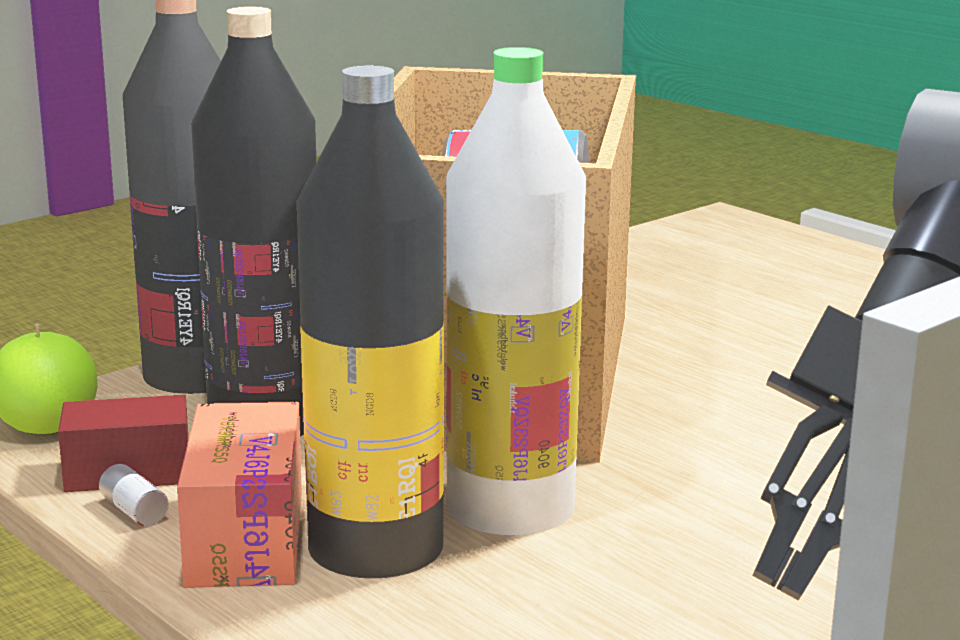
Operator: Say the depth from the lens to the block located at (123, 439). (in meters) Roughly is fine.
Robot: 1.09 metres
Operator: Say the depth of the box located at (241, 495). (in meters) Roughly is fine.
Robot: 0.96 metres
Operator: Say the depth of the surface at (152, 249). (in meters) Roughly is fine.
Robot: 1.22 metres
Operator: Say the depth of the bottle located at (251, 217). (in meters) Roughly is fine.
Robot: 1.11 metres
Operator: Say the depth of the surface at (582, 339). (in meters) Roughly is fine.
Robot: 1.11 metres
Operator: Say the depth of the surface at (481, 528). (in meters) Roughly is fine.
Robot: 1.05 metres
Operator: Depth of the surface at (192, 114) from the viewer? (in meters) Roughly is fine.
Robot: 1.18 metres
